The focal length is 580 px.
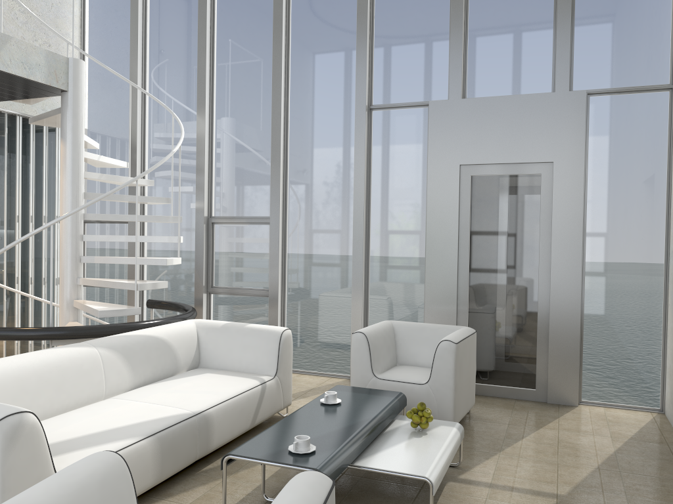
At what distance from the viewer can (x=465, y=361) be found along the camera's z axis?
14.2ft

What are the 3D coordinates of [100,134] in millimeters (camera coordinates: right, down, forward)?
(-2817, -1402, 6967)

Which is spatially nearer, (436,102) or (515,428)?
(515,428)

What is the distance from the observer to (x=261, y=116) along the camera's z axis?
6186 mm

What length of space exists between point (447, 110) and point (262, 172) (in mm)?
2035

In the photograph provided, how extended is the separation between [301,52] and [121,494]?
507cm

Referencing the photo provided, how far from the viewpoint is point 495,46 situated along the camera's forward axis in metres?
5.31

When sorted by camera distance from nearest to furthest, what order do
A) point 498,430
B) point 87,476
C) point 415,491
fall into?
point 87,476, point 415,491, point 498,430

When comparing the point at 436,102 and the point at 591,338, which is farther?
the point at 436,102

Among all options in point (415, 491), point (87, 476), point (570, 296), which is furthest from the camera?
point (570, 296)

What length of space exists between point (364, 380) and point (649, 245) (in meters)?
2.66

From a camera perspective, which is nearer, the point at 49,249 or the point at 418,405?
the point at 418,405

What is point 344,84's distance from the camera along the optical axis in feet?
19.2

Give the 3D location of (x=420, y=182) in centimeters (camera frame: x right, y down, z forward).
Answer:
(80, -67, 558)

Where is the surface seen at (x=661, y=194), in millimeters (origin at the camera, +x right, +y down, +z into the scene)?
(2699, -478, 4840)

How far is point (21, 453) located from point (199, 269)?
413 centimetres

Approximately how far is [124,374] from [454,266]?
2990mm

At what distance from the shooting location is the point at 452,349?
13.4ft

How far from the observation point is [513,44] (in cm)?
525

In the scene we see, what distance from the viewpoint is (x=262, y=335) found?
446cm

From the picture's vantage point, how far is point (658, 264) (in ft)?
15.9

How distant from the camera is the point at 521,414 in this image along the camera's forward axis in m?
4.74

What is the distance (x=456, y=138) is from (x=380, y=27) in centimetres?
139
